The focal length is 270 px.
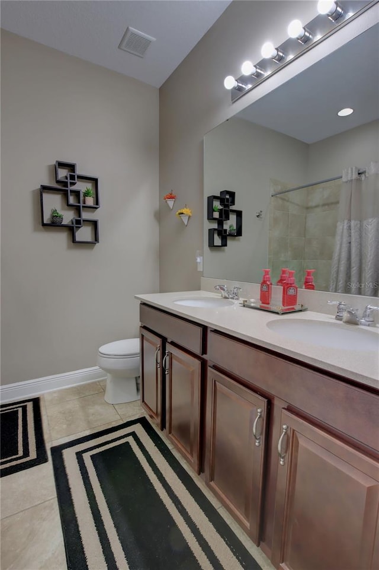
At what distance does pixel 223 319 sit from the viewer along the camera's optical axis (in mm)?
1169

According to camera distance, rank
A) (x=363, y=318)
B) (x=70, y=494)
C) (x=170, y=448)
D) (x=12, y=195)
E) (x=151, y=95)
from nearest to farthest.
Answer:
1. (x=363, y=318)
2. (x=70, y=494)
3. (x=170, y=448)
4. (x=12, y=195)
5. (x=151, y=95)

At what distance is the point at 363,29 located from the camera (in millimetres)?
1094

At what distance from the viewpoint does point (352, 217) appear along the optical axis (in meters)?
1.18

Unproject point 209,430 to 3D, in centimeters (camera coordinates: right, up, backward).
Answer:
(9, -65, -119)

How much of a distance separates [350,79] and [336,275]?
851 mm

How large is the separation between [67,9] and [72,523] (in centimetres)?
294

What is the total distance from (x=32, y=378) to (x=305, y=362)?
7.35 feet

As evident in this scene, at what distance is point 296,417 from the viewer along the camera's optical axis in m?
0.80

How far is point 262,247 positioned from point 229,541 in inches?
55.4

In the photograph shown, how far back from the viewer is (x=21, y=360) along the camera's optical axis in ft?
7.06

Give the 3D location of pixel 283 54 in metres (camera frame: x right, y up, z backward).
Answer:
(0.49, 1.20, -1.40)

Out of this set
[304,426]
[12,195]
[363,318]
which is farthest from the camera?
[12,195]

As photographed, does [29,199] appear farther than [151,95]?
No

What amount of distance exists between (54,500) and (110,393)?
86 centimetres

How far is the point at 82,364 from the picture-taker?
2418mm

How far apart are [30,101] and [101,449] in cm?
253

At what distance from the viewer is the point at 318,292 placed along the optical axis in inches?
51.5

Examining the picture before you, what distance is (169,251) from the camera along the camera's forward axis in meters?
2.59

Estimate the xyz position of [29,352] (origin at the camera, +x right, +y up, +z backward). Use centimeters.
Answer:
(-131, -55, -219)

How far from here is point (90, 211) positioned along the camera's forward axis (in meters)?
2.34

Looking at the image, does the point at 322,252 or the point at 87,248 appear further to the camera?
the point at 87,248

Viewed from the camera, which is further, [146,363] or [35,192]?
[35,192]
